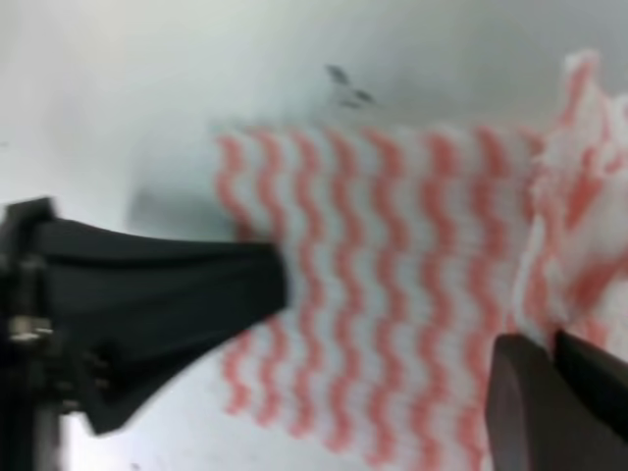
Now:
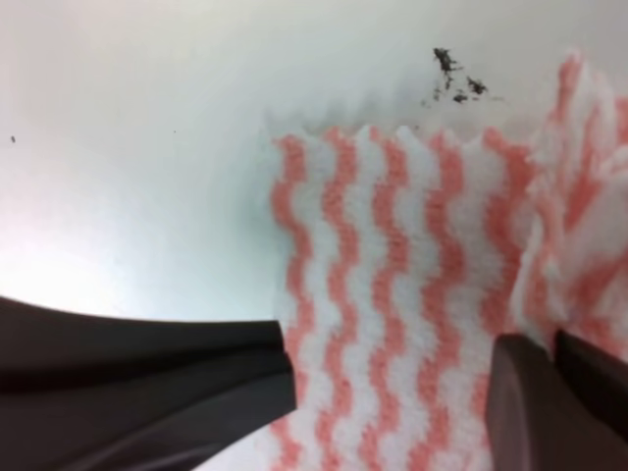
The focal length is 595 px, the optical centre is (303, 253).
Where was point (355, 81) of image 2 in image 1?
[282, 94]
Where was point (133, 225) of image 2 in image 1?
[110, 215]
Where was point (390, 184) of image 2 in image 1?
[309, 174]
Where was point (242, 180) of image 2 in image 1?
[198, 174]
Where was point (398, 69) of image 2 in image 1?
[313, 84]
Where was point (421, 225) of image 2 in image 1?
[332, 204]
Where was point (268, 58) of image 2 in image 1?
[216, 76]
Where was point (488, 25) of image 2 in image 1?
[375, 51]
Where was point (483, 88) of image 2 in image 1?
[373, 99]
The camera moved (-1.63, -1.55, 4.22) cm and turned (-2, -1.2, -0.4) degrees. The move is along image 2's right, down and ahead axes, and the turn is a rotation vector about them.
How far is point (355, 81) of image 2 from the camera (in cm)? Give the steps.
Same point in image 1: (282, 94)
Lens distortion: small
With the camera's turn undone = (282, 94) rotated by (2, 1.2, 0.4) degrees = (296, 72)
Disparity in x = 296 − 355 = -59 px
Pixels from centre = 296 − 303 = -7 px
Depth = (focal length × move right − pixels from centre × move ahead) / disparity = (595 × (-1.63) − (-7) × 4.22) / (-59) = (-969.85 − (-29.54)) / (-59) = -940.31 / (-59) = 15.9 cm
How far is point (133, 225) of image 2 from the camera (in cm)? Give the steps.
Same point in image 1: (110, 215)
Lens distortion: small
With the camera's turn undone = (110, 215) rotated by (2, 1.2, 0.4) degrees = (123, 193)
Disparity in y = 193 − 225 = -32 px
Pixels from centre = 193 − 253 = -60 px
Depth = (focal length × move down − pixels from centre × move ahead) / disparity = (595 × (-1.55) − (-60) × 4.22) / (-32) = (-922.25 − (-253.2)) / (-32) = -669.05 / (-32) = 20.9 cm
